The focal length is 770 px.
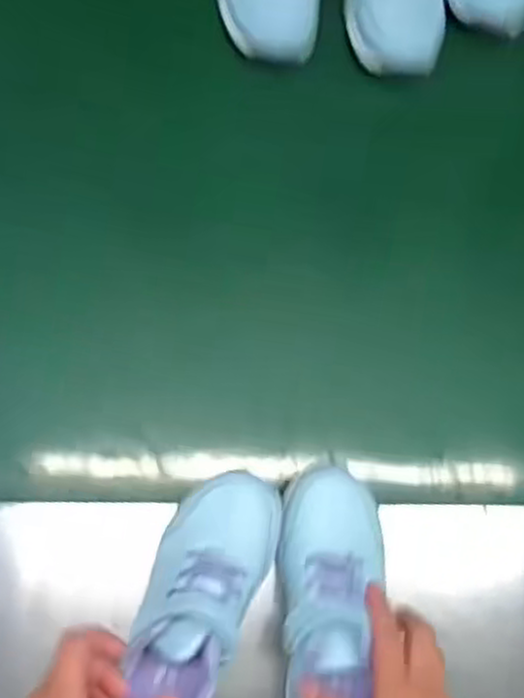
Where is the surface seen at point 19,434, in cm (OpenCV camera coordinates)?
(-26.0, 9.4, 81.2)

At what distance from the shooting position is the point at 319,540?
0.54 metres

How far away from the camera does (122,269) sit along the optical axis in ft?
2.86

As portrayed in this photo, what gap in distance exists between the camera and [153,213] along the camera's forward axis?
87.9cm

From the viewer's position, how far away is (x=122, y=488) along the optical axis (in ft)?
1.98

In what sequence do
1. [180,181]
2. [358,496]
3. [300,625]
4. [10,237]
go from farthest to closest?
[180,181] > [10,237] > [358,496] > [300,625]

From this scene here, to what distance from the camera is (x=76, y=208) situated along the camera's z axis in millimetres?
839

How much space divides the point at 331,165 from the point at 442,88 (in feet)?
0.45

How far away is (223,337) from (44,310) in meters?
0.21

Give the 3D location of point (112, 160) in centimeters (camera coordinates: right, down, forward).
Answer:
(-16.2, -19.8, 85.1)

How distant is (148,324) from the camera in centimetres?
89.1

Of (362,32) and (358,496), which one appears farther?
(362,32)

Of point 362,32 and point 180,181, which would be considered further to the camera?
point 180,181

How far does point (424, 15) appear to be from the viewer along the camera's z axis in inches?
27.21

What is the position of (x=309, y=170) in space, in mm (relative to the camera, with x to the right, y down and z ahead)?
(52, -197, 902)

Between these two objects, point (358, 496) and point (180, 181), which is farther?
point (180, 181)

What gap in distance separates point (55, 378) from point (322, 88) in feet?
1.40

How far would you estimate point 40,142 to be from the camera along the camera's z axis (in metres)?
0.81

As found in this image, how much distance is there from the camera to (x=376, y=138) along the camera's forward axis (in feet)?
2.90

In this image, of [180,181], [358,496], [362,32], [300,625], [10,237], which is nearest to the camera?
[300,625]

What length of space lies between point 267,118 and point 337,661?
600 millimetres

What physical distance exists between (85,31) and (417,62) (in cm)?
34.0

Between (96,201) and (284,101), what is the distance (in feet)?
0.76
